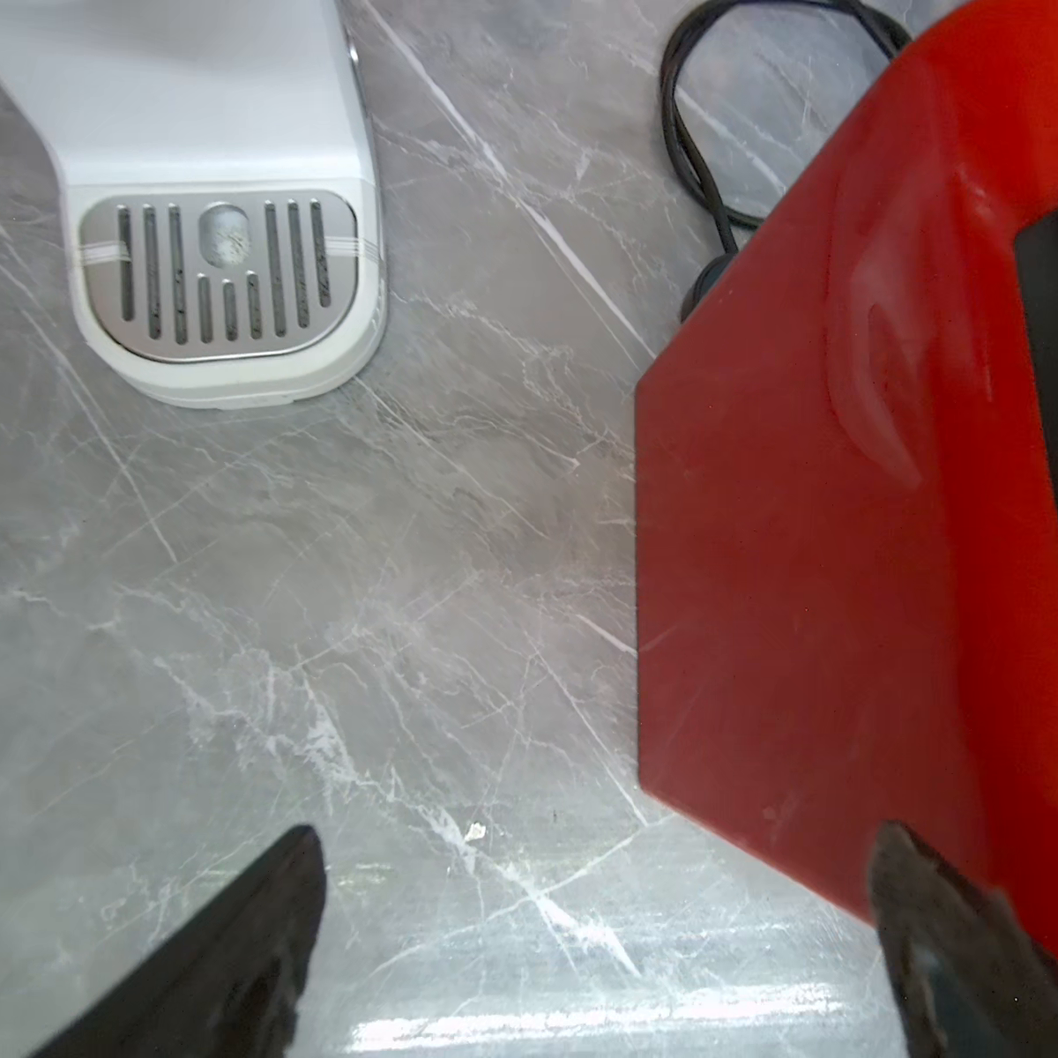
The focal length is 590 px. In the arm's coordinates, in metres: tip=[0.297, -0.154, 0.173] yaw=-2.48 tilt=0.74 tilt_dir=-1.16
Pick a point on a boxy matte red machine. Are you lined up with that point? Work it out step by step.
Boxy matte red machine: at (1046, 607)
Going straight down, the gripper lands at: (516, 747)
Gap right in the picture ≈ 0.066 m
Gap up in the picture ≈ 0.036 m
Picture right, in the arm's axes = (cos(yaw), sin(yaw)) = (cos(-2.48), sin(-2.48)) = (-0.789, -0.614)
Picture up, in the arm's axes = (-sin(yaw), cos(yaw)) = (0.614, -0.789)
Move = gap right · picture right + gap up · picture up = 0.066 · (-0.789, -0.614) + 0.036 · (0.614, -0.789) = (-0.030, -0.069) m
Goal = tip + move = (0.297, -0.154) + (-0.030, -0.069) = (0.267, -0.223) m
Distance to move = √((-0.030)² + (-0.069)²) = 0.075 m
Lined up (within 0.02 m)? 0.075 ≥ 0.02, so no
